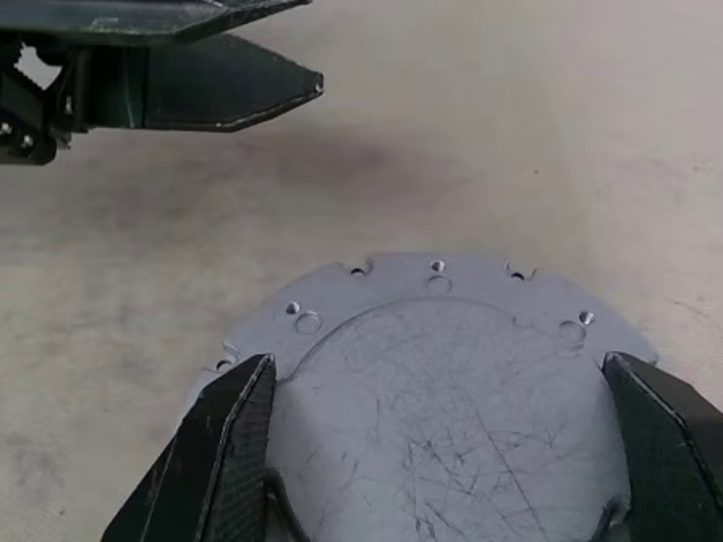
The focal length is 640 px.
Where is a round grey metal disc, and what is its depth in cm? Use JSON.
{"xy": [447, 453], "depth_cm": 9.6}
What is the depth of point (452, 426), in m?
0.100
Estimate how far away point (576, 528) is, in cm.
8.8
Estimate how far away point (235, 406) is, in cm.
9.1
